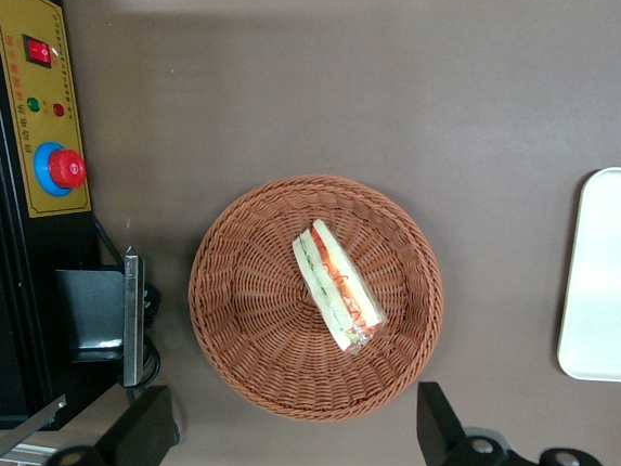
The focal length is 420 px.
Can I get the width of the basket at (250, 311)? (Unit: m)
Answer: I'd estimate 0.288 m.
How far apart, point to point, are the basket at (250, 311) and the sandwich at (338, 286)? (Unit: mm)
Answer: Around 137 mm.
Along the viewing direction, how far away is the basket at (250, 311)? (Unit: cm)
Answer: I'd estimate 52.6 cm.
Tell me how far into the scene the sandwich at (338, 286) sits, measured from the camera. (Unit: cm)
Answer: Its depth is about 45.6 cm.
